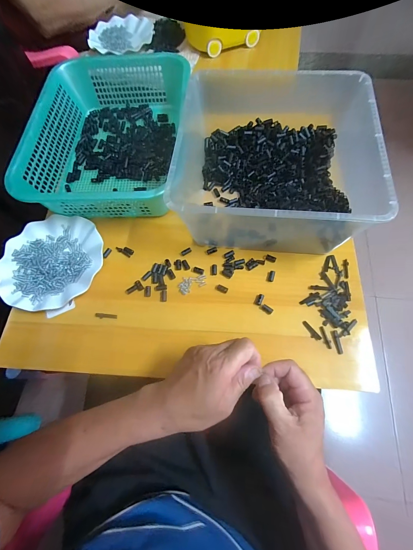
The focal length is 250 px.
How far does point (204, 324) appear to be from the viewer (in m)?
0.425

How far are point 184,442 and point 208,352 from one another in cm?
24.0

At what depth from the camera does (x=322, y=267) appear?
17.26 inches

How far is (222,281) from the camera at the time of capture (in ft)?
1.436

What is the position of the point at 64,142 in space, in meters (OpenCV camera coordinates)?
(-0.306, -0.288, 0.556)

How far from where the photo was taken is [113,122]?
606 millimetres

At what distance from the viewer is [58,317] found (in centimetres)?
43.4

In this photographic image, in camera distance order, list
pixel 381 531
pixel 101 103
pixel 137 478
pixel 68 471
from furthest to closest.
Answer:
pixel 381 531 → pixel 101 103 → pixel 137 478 → pixel 68 471

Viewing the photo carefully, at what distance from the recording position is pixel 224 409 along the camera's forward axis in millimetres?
266

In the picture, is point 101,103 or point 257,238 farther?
point 101,103

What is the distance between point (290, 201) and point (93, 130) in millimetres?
485

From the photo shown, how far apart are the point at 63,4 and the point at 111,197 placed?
2.395ft

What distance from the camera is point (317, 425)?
27.4 cm

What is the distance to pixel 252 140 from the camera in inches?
19.64

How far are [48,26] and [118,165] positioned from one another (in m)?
0.577

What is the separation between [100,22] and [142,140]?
0.507 meters

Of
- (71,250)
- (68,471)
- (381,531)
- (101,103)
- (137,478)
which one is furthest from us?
(381,531)

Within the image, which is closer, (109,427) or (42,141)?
(109,427)

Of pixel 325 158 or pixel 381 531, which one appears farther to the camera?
pixel 381 531

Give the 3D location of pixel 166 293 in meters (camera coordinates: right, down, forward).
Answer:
(-0.069, 0.032, 0.438)

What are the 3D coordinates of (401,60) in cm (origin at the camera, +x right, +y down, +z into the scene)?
(106.8, -117.7, 138.3)

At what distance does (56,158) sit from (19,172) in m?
0.112

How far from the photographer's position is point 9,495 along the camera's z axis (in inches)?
11.05
